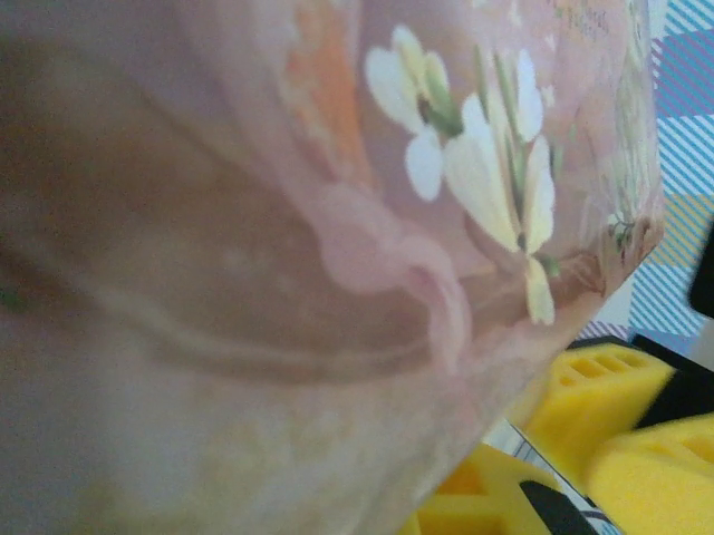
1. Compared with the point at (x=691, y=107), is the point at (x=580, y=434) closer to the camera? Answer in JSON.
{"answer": true}
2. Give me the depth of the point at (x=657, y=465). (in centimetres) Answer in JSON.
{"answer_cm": 10.6}
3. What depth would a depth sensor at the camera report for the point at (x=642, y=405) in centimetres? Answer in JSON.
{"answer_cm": 14.8}
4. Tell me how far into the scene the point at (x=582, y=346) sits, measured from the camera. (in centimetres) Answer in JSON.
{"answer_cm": 16.1}
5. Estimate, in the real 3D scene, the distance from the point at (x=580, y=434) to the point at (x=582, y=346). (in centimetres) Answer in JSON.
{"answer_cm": 3.6}
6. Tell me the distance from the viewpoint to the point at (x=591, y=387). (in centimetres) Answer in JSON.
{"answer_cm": 13.4}
